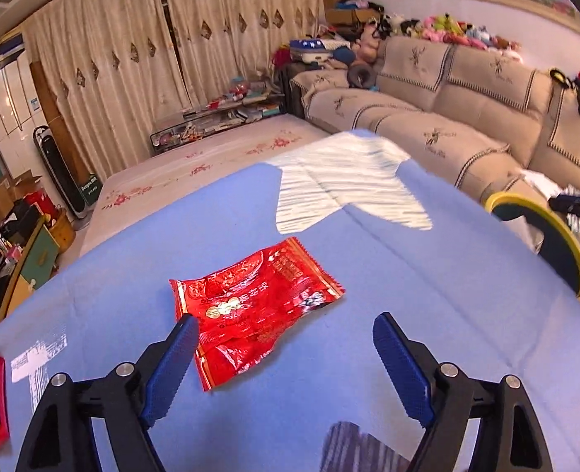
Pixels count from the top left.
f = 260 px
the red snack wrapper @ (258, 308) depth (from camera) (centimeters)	16.2
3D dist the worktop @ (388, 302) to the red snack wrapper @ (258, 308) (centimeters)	8.8
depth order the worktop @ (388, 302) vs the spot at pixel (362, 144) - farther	spot at pixel (362, 144)
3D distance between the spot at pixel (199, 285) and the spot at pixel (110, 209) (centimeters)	171.0
